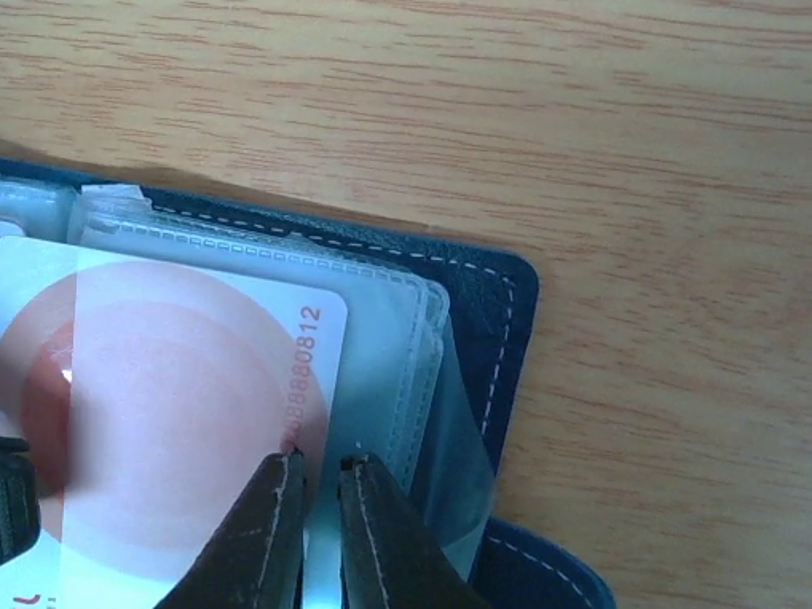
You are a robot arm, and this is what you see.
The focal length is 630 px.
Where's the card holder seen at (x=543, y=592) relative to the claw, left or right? From the hand's current position, the card holder seen at (x=543, y=592) is to the right.
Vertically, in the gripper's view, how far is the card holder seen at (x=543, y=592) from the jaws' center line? The TCP, moving up or down in the tool frame to center on the card holder seen at (x=543, y=592), needs to go 0.010 metres down.
